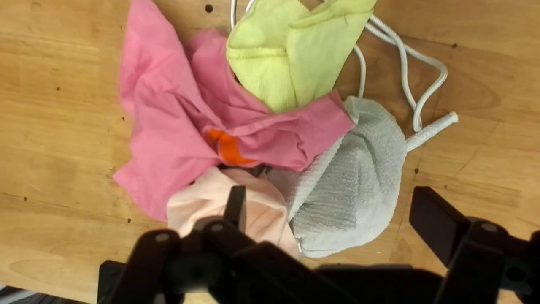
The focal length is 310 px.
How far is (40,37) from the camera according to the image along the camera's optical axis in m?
0.395

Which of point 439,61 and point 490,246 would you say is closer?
point 490,246

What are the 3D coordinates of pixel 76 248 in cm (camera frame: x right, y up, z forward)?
(-28.6, -13.9, 45.5)

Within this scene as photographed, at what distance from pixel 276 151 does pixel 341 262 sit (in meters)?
0.216

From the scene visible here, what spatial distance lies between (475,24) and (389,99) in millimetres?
122

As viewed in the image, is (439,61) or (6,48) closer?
(439,61)

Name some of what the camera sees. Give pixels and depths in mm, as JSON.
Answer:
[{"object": "pink shirt", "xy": [160, 134], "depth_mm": 322}, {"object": "yellow towel", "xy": [261, 63], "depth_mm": 320}, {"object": "peach shirt", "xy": [266, 210], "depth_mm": 277}, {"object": "white towel", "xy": [358, 181], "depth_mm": 309}]

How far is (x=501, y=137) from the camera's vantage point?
1.215ft

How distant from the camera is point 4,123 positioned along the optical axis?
42.3cm

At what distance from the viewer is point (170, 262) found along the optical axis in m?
0.099

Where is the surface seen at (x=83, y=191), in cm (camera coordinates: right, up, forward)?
(-26.4, -5.4, 43.5)

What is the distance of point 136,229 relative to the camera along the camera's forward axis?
43.9 cm

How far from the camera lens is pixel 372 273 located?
93mm

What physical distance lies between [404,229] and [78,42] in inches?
18.97

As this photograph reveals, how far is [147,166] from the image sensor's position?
33.8 centimetres

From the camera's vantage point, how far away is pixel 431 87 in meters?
0.360

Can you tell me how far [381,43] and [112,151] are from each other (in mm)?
370

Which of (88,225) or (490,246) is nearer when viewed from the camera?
(490,246)
